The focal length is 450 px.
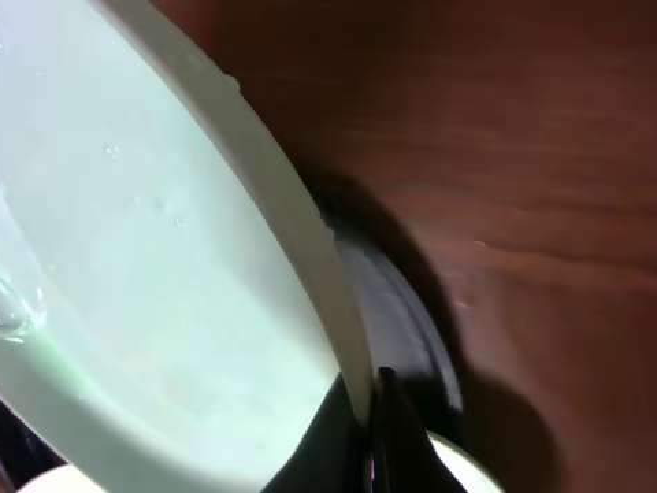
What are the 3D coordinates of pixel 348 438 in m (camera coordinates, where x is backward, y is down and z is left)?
(-0.066, 0.029, -0.003)

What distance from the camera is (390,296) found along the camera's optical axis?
273 mm

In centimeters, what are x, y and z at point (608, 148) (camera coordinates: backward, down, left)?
(-23.0, -5.3, -15.3)

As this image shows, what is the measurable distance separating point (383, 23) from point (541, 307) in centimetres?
18.8

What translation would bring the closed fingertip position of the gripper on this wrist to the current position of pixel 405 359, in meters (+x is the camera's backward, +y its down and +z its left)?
(-0.186, 0.038, -0.043)

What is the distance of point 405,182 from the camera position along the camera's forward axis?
0.261m

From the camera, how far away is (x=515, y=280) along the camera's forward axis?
0.258 meters

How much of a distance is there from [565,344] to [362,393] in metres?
0.231

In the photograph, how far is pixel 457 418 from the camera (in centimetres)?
28.1

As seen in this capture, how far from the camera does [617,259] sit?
0.241 metres

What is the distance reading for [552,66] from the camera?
0.228m

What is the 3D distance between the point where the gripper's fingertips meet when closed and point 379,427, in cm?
2.4

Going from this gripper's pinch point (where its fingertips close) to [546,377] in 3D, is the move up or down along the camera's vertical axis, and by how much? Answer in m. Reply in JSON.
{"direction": "down", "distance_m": 0.047}

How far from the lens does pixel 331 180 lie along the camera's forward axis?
27.1 centimetres

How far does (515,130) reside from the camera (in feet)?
0.787

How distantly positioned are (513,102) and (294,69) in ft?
0.415

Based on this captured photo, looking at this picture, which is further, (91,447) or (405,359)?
(405,359)

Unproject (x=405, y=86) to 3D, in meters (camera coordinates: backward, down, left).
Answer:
(-0.249, -0.091, -0.044)

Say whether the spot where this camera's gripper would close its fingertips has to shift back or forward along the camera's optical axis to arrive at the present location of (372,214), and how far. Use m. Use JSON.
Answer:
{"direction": "forward", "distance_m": 0.175}

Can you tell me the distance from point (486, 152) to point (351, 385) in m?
0.206

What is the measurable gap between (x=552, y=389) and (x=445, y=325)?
0.255 feet

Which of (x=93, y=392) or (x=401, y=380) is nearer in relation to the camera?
(x=93, y=392)

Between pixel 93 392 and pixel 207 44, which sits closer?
pixel 93 392

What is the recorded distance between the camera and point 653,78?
21.7 cm

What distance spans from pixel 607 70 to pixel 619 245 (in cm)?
9.6
